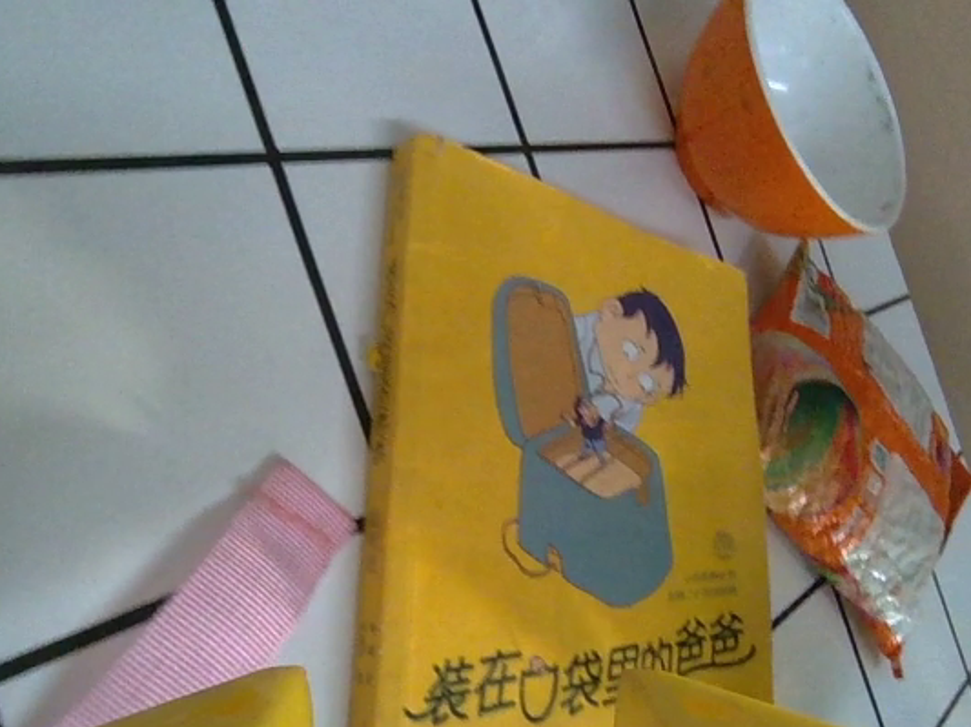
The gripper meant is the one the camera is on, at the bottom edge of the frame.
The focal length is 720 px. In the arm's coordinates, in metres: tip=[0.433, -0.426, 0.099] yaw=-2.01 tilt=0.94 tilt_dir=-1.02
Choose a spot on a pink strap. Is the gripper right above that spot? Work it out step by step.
Pink strap: at (217, 611)
Going straight down, the gripper lands at: (225, 681)
Offset right in the picture ≈ -0.004 m
Offset up in the picture ≈ 0.015 m
Picture right, in the arm's axes = (cos(yaw), sin(yaw)) = (cos(-2.01), sin(-2.01)) = (-0.425, -0.905)
Picture up, in the arm's axes = (-sin(yaw), cos(yaw)) = (0.905, -0.425)
Move = offset right × picture right + offset up × picture up = -0.004 × (-0.425, -0.905) + 0.015 × (0.905, -0.425) = (0.015, -0.003) m
New position = tip + move = (0.433, -0.426) + (0.015, -0.003) = (0.448, -0.429) m
Distance to move = √(0.015² + (-0.003)²) = 0.015 m
Lined up (within 0.02 m)? 0.015 < 0.02, so yes
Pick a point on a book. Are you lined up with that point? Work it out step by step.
Book: at (572, 547)
Going straight down, the gripper lands at: (225, 681)
Offset right in the picture ≈ 0.091 m
Offset up in the picture ≈ 0.035 m
Picture right, in the arm's axes = (cos(yaw), sin(yaw)) = (cos(-2.01), sin(-2.01)) = (-0.425, -0.905)
Picture up, in the arm's axes = (-sin(yaw), cos(yaw)) = (0.905, -0.425)
Move = offset right × picture right + offset up × picture up = 0.091 × (-0.425, -0.905) + 0.035 × (0.905, -0.425) = (-0.007, -0.097) m
New position = tip + move = (0.433, -0.426) + (-0.007, -0.097) = (0.426, -0.523) m
Distance to move = √((-0.007)² + (-0.097)²) = 0.097 m
Lined up (within 0.02 m)? 0.097 ≥ 0.02, so no
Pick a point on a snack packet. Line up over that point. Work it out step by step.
Snack packet: at (855, 456)
Going straight down, the gripper lands at: (225, 681)
Offset right in the picture ≈ 0.231 m
Offset up in the picture ≈ 0.081 m
Picture right, in the arm's axes = (cos(yaw), sin(yaw)) = (cos(-2.01), sin(-2.01)) = (-0.425, -0.905)
Picture up, in the arm's axes = (-sin(yaw), cos(yaw)) = (0.905, -0.425)
Move = offset right × picture right + offset up × picture up = 0.231 × (-0.425, -0.905) + 0.081 × (0.905, -0.425) = (-0.025, -0.243) m
New position = tip + move = (0.433, -0.426) + (-0.025, -0.243) = (0.408, -0.669) m
Distance to move = √((-0.025)² + (-0.243)²) = 0.244 m
Lined up already (within 0.02 m)? 0.244 ≥ 0.02, so no
